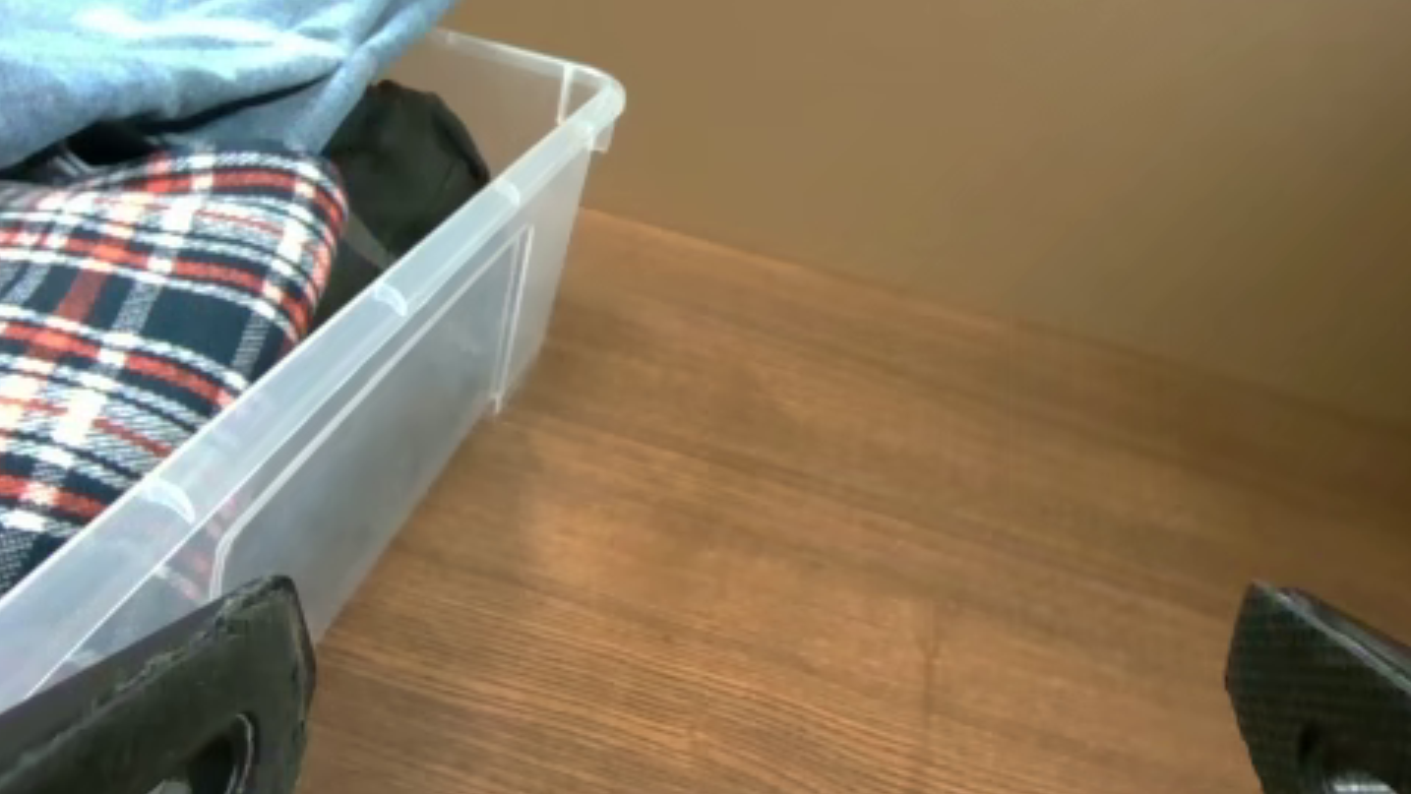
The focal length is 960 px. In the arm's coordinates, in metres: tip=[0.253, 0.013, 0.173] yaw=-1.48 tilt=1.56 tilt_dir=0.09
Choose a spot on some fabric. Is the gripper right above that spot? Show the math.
Fabric: at (405, 157)
Going straight down, the gripper lands: below the picture
Offset right in the picture ~ -0.144 m
Offset up in the picture ~ 0.305 m
Picture right, in the arm's axes = (cos(yaw), sin(yaw)) = (cos(-1.48), sin(-1.48)) = (0.091, -0.996)
Picture up, in the arm's axes = (-sin(yaw), cos(yaw)) = (0.996, 0.091)
Move = offset right * picture right + offset up * picture up = -0.144 * (0.091, -0.996) + 0.305 * (0.996, 0.091) = (0.291, 0.171) m
Goal = tip + move = (0.253, 0.013) + (0.291, 0.171) = (0.544, 0.184) m
Length of the move = sqrt(0.291**2 + 0.171**2) = 0.338 m
Lined up (within 0.02 m)? 0.338 >= 0.02, so no
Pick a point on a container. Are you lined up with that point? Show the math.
Container: at (373, 379)
Going straight down, the gripper lands: below the picture
Offset right in the picture ~ -0.088 m
Offset up in the picture ~ 0.132 m
Picture right, in the arm's axes = (cos(yaw), sin(yaw)) = (cos(-1.48), sin(-1.48)) = (0.091, -0.996)
Picture up, in the arm's axes = (-sin(yaw), cos(yaw)) = (0.996, 0.091)
Move = offset right * picture right + offset up * picture up = -0.088 * (0.091, -0.996) + 0.132 * (0.996, 0.091) = (0.123, 0.100) m
Goal = tip + move = (0.253, 0.013) + (0.123, 0.100) = (0.376, 0.113) m
Length of the move = sqrt(0.123**2 + 0.100**2) = 0.159 m
Lined up (within 0.02 m)? 0.159 >= 0.02, so no
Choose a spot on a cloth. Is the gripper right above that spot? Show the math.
Cloth: at (196, 1)
Going straight down, the gripper lands: below the picture
Offset right in the picture ~ -0.234 m
Offset up in the picture ~ 0.313 m
Picture right, in the arm's axes = (cos(yaw), sin(yaw)) = (cos(-1.48), sin(-1.48)) = (0.091, -0.996)
Picture up, in the arm's axes = (-sin(yaw), cos(yaw)) = (0.996, 0.091)
Move = offset right * picture right + offset up * picture up = -0.234 * (0.091, -0.996) + 0.313 * (0.996, 0.091) = (0.290, 0.262) m
Goal = tip + move = (0.253, 0.013) + (0.290, 0.262) = (0.543, 0.275) m
Length of the move = sqrt(0.290**2 + 0.262**2) = 0.391 m
Lined up (within 0.02 m)? 0.391 >= 0.02, so no
